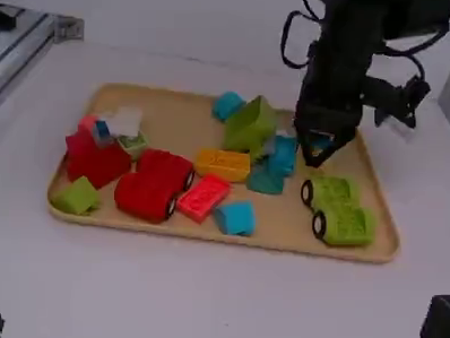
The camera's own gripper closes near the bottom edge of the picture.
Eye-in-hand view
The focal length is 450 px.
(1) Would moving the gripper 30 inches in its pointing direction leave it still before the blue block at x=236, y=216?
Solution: No
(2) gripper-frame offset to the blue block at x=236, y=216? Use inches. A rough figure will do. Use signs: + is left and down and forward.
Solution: (-1, 7, 12)
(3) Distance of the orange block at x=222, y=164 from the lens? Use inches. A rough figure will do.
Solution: 20
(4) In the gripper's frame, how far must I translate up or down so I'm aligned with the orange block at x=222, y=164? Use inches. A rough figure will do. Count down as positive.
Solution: 6
